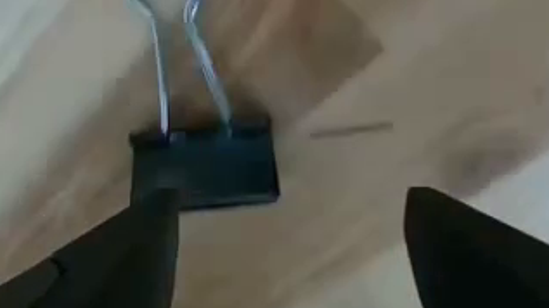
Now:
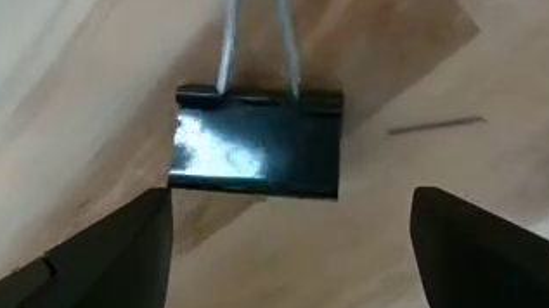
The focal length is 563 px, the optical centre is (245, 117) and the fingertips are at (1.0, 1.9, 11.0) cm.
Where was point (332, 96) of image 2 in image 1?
[260, 117]
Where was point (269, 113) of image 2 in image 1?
[209, 143]
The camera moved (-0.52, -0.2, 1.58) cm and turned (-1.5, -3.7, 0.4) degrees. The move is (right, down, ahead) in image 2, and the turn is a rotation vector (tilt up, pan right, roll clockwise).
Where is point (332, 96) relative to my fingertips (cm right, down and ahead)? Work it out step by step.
Same point in image 1: (260, 117)
Lens distortion: small
Corrected for the turn = (260, 117) rotated by (1.5, 3.7, -0.4) degrees = (296, 102)
Parallax in x = 296 - 332 = -36 px
Pixels from centre = 296 - 245 = 51 px
Depth = (focal length * move right - pixels from centre * move ahead) / parallax = (563 * (-0.52) - 51 * 1.58) / (-36) = (-292.76 - 80.58) / (-36) = -373.34 / (-36) = 10.4 cm
Right of the camera = (x - centre x) * depth / focal length = (332 - 245) * 10.4 / 563 = 1.6 cm
Down from the camera = (y - centre y) * depth / focal length = (96 - 117) * 10.4 / 563 = -0.4 cm
From the fingertips = (right, down, depth) - fingertips = (1.6, -0.4, 10.4) - (1.0, 1.9, 11.0) = (0.6, -2.3, -0.6) cm
If I closed now, would that point be between the fingertips? no
